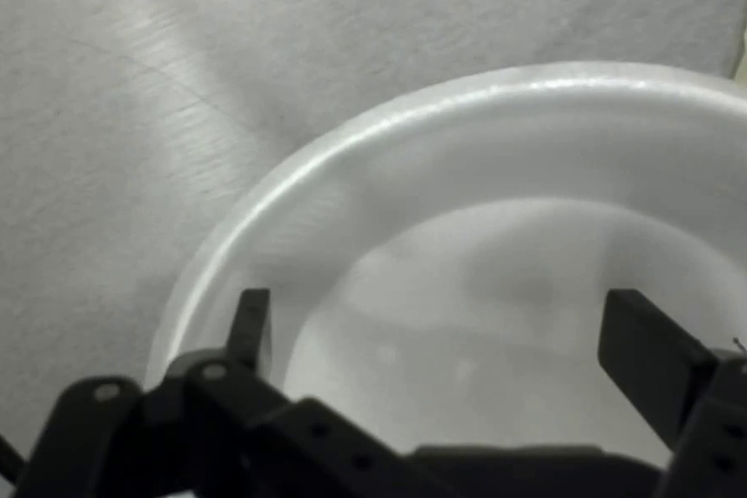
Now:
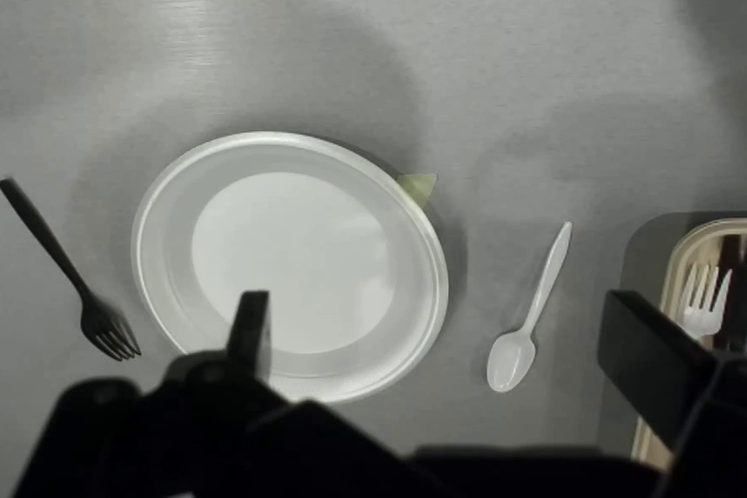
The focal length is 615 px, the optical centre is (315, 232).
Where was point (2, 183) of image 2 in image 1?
out of view
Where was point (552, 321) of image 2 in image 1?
out of view
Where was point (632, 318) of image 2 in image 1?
on the gripper
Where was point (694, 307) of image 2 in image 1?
out of view
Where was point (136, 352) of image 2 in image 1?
out of view
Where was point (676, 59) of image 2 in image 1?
out of view
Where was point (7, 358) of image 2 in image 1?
out of view
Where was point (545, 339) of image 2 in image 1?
out of view
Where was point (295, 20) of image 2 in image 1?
out of view
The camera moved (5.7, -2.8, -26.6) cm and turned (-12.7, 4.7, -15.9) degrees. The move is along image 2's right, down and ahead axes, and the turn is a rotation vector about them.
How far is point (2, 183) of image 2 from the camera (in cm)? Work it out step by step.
In image 1: out of view, so can't triangulate
Depth by eye ≈ 45.8 cm
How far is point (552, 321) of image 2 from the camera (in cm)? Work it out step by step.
In image 1: out of view, so can't triangulate
Depth by eye ≈ 43.8 cm
